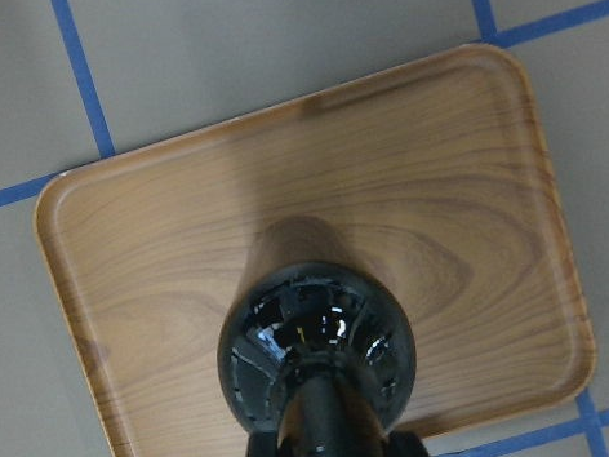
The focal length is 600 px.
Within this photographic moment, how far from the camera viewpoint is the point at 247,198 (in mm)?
371

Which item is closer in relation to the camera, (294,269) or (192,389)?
(294,269)

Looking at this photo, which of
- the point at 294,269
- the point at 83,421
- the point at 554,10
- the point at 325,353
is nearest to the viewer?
the point at 325,353

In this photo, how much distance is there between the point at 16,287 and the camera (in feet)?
1.25

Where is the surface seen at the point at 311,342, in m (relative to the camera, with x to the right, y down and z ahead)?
(0.002, 0.039, 0.201)

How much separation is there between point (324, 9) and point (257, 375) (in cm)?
24.3

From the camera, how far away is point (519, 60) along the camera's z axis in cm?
36.1

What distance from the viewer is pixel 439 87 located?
361 mm

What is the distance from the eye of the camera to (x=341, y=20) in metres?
0.36

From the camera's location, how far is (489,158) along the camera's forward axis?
363 mm

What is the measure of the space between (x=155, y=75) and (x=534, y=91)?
229 mm

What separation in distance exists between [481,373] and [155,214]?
22.7 cm

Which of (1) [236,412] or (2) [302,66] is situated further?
(2) [302,66]

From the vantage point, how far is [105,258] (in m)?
0.38

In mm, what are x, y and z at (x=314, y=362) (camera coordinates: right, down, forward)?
(3, 43, 191)

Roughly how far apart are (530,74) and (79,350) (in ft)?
1.08

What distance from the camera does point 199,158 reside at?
370 millimetres

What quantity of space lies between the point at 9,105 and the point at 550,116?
332mm

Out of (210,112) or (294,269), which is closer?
(294,269)

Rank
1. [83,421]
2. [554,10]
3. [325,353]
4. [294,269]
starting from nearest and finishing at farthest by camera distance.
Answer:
[325,353], [294,269], [554,10], [83,421]

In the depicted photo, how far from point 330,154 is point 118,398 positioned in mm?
209

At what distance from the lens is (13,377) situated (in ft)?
1.27

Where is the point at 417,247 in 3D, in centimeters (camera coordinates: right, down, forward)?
(6.9, 1.2, 36.8)
